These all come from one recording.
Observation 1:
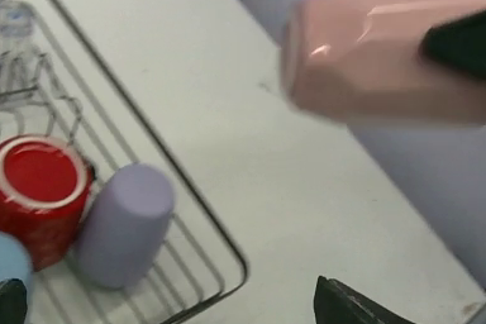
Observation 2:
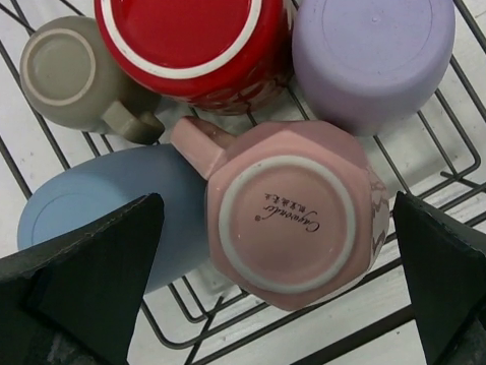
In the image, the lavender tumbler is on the right.
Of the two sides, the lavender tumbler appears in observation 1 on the left.
